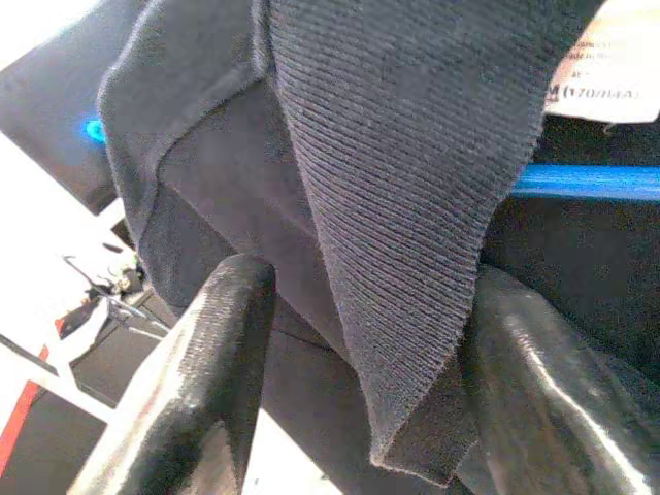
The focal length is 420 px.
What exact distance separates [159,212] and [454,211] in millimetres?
117

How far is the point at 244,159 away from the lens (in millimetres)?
119

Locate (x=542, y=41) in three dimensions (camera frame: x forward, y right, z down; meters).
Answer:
(0.067, 0.034, -0.034)

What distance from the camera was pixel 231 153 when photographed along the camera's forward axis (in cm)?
12.1

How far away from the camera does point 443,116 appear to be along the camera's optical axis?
7.1 cm

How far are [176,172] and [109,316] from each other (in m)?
1.020

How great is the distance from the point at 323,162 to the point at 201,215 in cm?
7.8

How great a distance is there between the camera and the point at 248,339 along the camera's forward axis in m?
0.069

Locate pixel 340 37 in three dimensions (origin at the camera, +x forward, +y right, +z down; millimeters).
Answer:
(72, 1, -37)

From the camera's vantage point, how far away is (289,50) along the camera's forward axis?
0.077 metres

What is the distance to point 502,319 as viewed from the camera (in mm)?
71

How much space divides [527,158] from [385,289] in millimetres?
35

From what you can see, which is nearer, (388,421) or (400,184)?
(400,184)

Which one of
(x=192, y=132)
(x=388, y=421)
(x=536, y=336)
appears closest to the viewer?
(x=536, y=336)

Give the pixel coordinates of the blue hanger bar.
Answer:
(589, 182)

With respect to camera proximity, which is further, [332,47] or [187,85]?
[187,85]

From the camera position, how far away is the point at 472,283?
77mm

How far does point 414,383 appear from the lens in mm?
86
